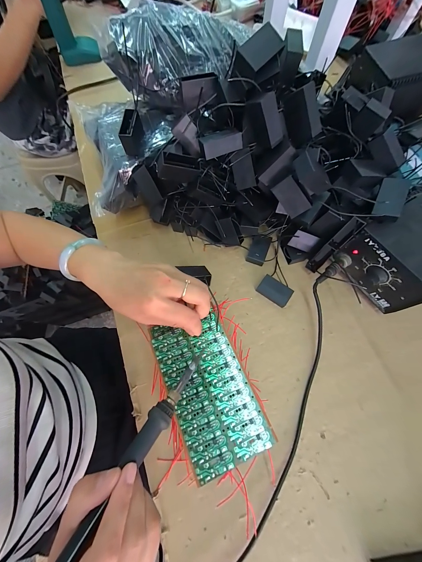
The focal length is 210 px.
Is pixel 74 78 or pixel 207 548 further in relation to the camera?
pixel 74 78

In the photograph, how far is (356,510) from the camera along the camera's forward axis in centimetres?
25.1

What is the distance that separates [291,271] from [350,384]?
0.586 feet

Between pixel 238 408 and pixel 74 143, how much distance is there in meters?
1.017

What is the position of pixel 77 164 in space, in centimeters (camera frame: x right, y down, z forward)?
(-54.6, -47.6, 87.7)

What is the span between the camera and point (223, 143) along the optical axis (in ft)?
0.843

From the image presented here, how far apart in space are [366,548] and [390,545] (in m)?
0.027

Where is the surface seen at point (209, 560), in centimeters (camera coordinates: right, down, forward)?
(-0.2, 31.2, 23.9)

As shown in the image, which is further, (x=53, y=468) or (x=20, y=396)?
(x=53, y=468)

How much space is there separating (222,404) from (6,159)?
6.772ft

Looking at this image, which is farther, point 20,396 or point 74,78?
point 74,78

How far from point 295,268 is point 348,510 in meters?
0.309

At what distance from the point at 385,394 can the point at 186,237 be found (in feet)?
1.216

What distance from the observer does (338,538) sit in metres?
0.244

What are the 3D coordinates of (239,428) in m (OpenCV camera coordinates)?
(0.032, 0.163, 0.237)

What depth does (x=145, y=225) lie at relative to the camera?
14.84 inches

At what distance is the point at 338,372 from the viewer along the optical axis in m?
0.303

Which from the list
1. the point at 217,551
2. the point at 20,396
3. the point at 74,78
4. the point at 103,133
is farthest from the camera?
the point at 74,78

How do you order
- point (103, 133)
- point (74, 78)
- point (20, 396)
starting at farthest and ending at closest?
point (74, 78)
point (103, 133)
point (20, 396)

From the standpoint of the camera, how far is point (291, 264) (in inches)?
14.01

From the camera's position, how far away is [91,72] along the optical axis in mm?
507

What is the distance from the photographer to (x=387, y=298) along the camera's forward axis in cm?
30.0

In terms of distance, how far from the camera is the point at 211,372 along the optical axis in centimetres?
25.9
